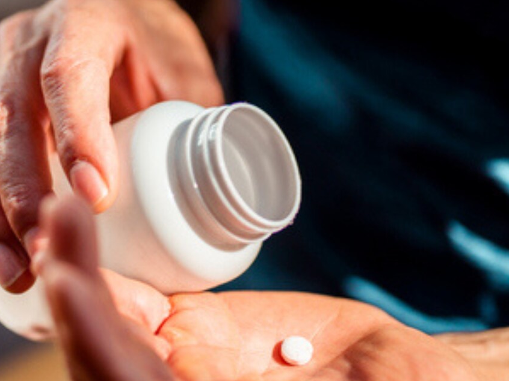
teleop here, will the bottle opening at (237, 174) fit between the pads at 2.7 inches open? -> Yep
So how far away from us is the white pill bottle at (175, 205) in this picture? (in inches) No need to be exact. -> 12 inches
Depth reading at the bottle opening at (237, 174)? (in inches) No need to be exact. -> 12 inches
